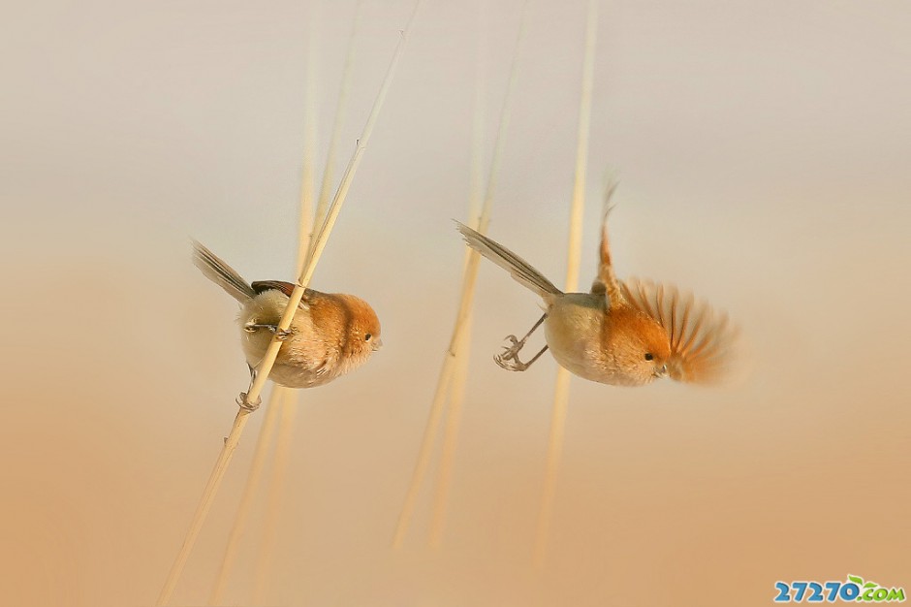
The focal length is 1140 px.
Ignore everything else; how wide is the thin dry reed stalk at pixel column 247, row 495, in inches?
0.2 inches.
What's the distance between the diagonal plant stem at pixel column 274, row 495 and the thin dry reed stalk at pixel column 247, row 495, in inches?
1.1 inches.
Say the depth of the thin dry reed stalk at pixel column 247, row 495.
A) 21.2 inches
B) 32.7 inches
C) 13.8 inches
A
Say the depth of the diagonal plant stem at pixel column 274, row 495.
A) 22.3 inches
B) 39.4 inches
A
